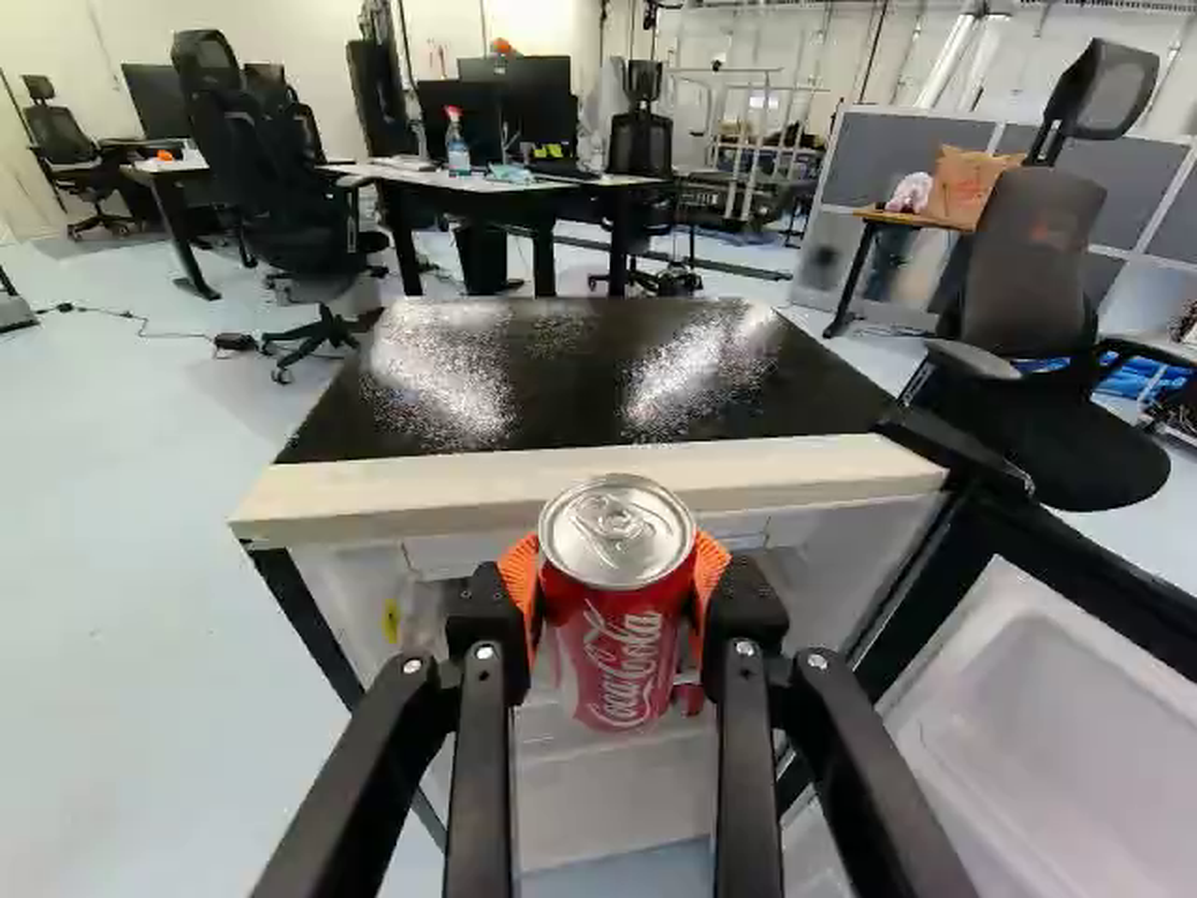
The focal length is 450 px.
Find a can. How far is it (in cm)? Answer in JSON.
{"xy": [618, 534], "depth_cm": 16.2}
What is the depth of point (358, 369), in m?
0.368
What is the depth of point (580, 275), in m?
3.737
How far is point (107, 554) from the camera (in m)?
1.174
